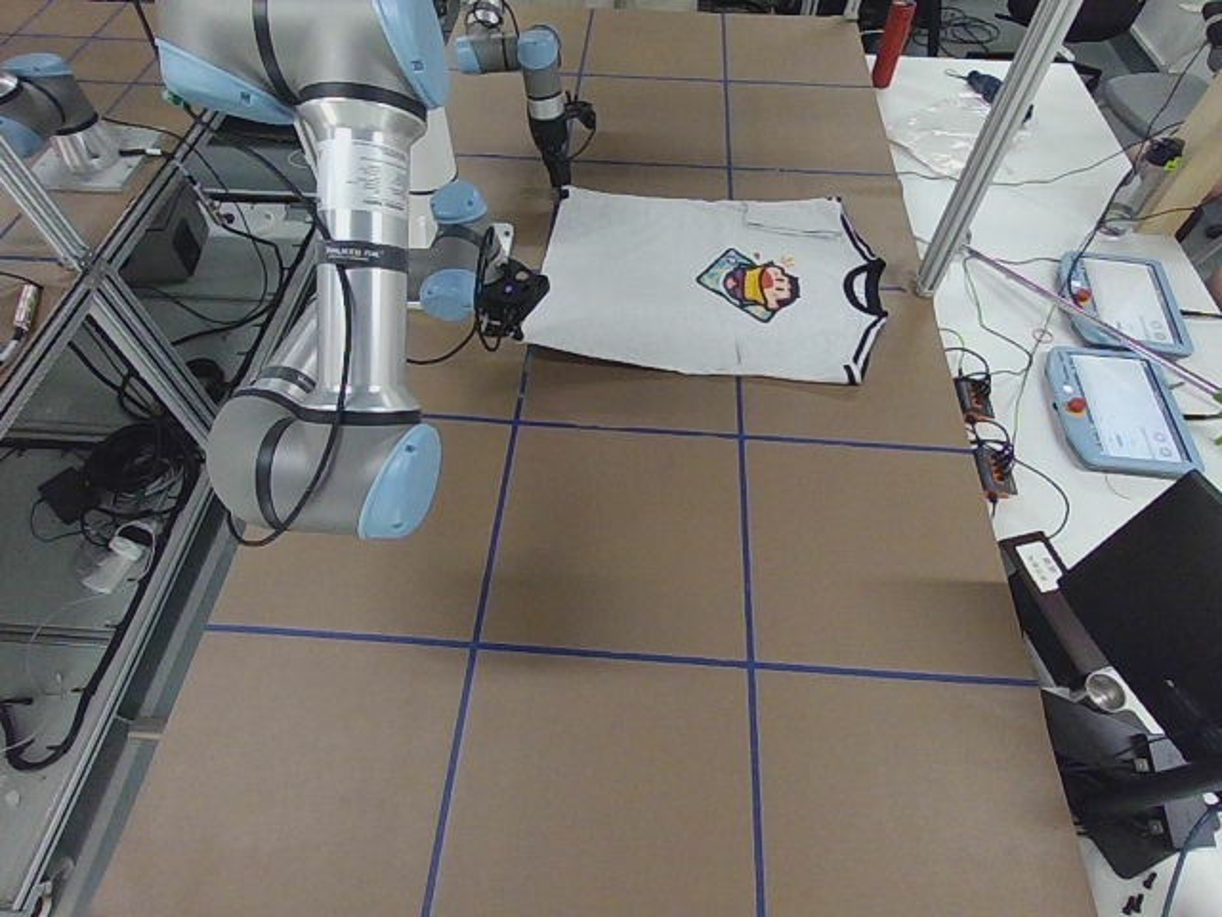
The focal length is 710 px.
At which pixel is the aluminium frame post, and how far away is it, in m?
(1045, 33), 1.016 m
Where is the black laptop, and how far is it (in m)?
(1146, 600), 0.877 m
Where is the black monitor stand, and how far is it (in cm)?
(1138, 793), 87.8 cm
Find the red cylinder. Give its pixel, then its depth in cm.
(898, 29), 197.8 cm
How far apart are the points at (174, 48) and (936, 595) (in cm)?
114.3
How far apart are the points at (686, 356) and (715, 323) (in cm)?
10.1
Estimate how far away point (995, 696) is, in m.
0.978
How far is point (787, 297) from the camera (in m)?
1.445
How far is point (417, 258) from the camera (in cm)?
97.0
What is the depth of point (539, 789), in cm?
91.3
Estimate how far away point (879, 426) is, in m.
1.255
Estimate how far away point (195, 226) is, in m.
2.546
